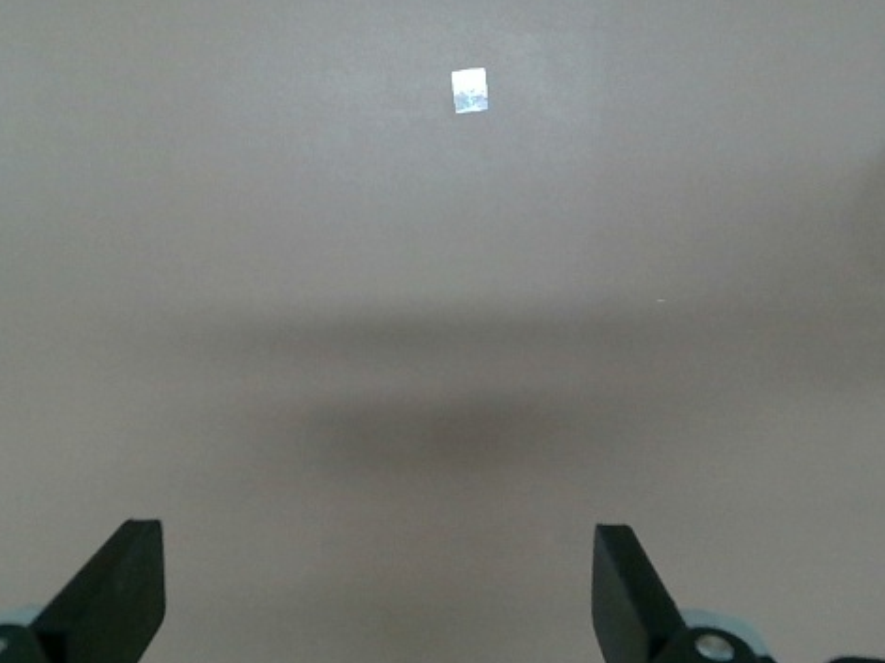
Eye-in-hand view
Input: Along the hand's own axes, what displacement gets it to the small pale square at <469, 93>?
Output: Right: 4.0 centimeters, up: 15.3 centimeters and forward: 38.6 centimeters.
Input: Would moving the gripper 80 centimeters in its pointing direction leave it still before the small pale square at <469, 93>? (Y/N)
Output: N.
